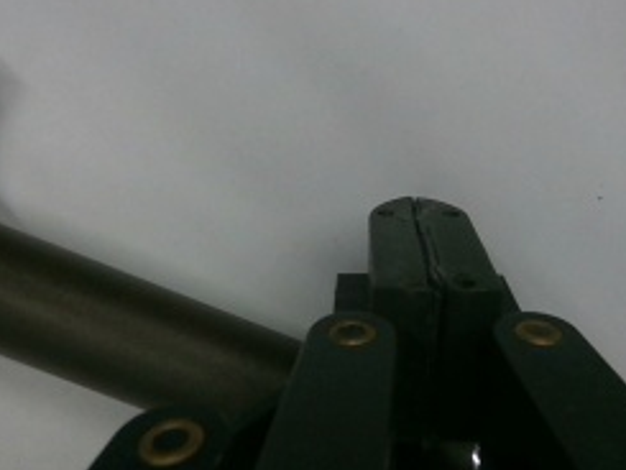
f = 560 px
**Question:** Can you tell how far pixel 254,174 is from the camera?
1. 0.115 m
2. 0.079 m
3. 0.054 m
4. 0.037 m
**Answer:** 1

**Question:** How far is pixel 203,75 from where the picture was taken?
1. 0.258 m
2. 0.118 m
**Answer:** 2

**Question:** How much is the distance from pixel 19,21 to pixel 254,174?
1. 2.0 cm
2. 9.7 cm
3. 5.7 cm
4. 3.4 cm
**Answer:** 3

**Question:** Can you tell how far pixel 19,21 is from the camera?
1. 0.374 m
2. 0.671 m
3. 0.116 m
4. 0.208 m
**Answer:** 3

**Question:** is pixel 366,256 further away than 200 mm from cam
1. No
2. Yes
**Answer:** 1

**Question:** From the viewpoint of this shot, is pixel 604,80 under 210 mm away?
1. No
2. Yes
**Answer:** 2

